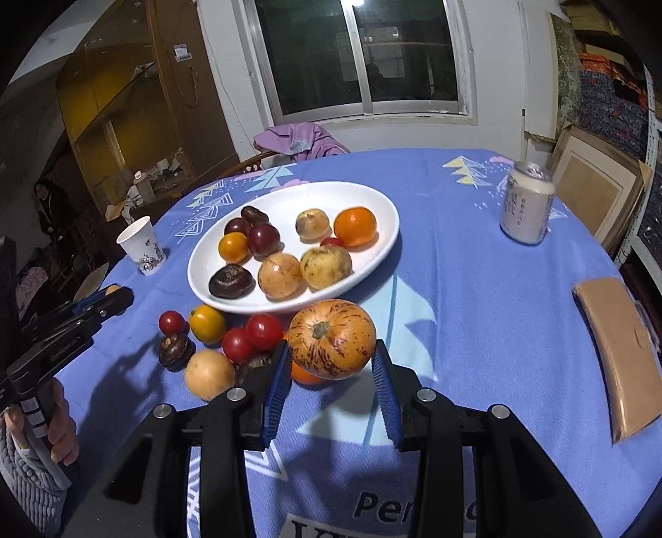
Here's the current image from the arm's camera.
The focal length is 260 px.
The tan ball at 209,374 has a depth from the camera of 0.171 meters.
The camera's distance to the drink can at 526,209 comes out to 0.218 meters.
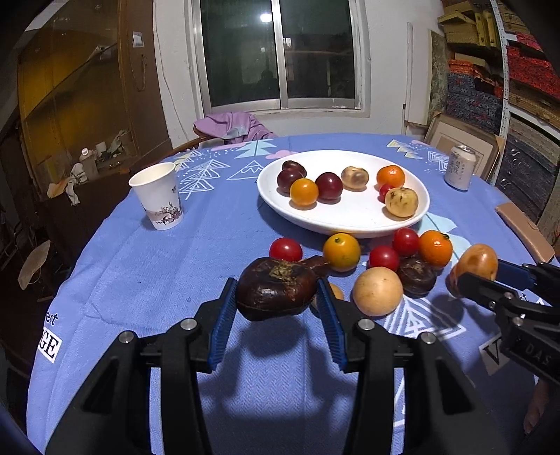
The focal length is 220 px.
The paper cup at 158,196 has a depth from the camera of 0.254 meters.
The camera's distance to the dark brown wrinkled fruit at 277,288 comes out to 0.103 meters.
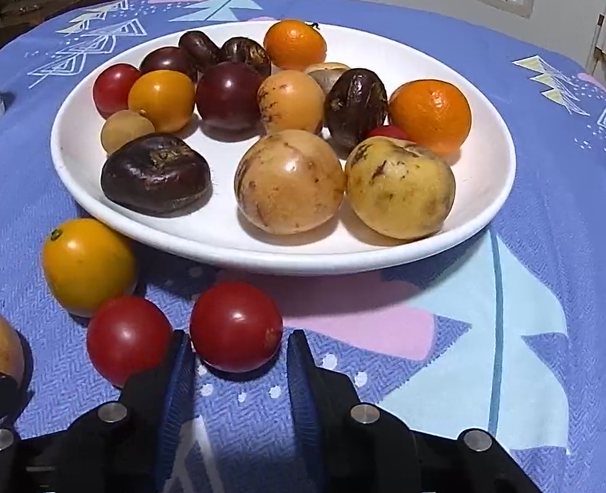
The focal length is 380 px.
The surface at 388,148 has a depth from the camera of 0.136 meters.
The camera's distance to the white plate at 494,168 comes out to 0.173 meters.
